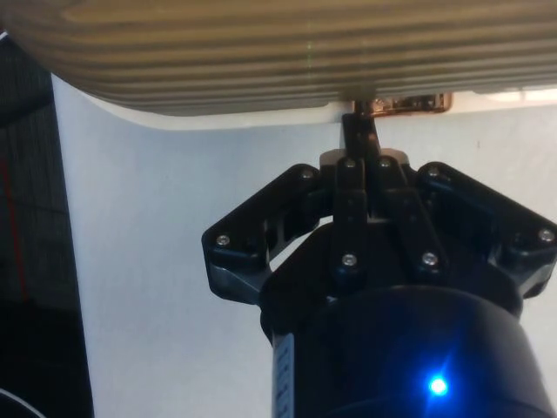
- What's the depth to the point at column 258, row 335? Use inches.
- roughly 19.8 inches
- which is deeper the point at column 63, row 245 or the point at column 118, row 357
- the point at column 63, row 245
- What's the distance from my viewpoint to the point at column 7, row 151? Use inches.
- roughly 53.6 inches
- Kindly provide the distance between the point at column 158, row 271 and the point at column 23, row 93. Use inches.
- roughly 39.9 inches
- Could you figure out which of the point at column 23, row 93 and the point at column 157, row 232 is farther away?
- the point at column 23, row 93
- Measure the straight-line distance from the point at column 7, row 151 to the point at column 118, row 357. Use inches.
- roughly 40.5 inches
- does the point at column 158, row 271 sit further than 8 inches away from the lens
True or false?
- true
